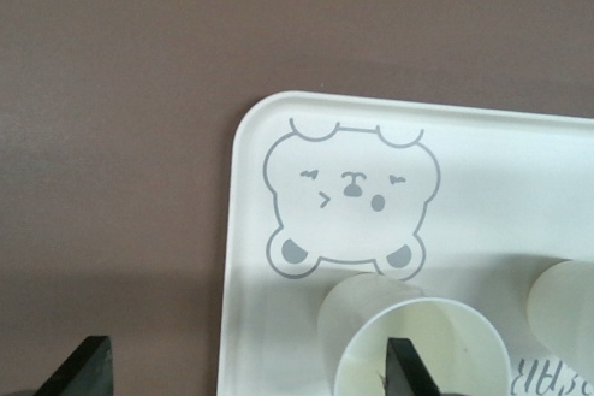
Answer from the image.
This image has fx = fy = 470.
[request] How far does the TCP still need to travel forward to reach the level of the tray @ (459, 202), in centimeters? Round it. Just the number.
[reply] 11
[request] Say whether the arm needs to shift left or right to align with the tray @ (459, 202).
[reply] right
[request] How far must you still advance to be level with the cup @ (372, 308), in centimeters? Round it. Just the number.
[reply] 4
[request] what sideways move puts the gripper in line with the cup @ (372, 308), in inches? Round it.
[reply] right: 2
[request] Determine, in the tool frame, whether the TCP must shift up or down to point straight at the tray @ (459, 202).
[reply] up
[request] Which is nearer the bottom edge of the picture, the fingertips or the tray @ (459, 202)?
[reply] the fingertips
